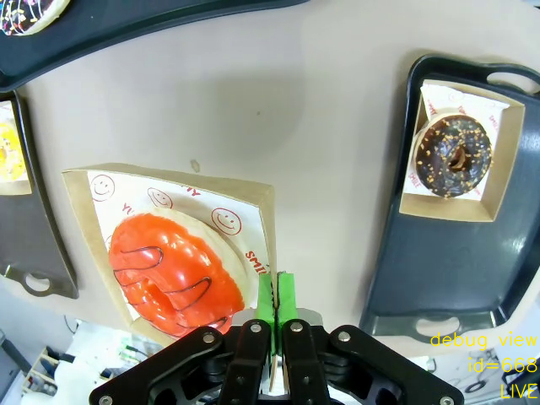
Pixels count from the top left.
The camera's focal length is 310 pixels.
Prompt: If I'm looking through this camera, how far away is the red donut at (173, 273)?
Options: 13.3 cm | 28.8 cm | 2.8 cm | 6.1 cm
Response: 13.3 cm

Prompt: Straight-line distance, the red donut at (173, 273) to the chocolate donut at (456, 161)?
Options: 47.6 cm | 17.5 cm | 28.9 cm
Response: 28.9 cm

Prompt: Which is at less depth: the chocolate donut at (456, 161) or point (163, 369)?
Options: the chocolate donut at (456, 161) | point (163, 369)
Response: point (163, 369)

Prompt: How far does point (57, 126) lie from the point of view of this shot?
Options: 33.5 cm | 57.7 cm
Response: 33.5 cm

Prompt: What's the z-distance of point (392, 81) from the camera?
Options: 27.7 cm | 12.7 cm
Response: 27.7 cm

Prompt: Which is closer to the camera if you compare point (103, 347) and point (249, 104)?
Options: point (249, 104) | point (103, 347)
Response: point (249, 104)

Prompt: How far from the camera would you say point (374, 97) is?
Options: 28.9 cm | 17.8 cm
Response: 28.9 cm

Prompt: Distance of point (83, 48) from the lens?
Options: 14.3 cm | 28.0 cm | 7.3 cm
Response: 28.0 cm

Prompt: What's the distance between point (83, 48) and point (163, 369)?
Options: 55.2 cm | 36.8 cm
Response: 36.8 cm

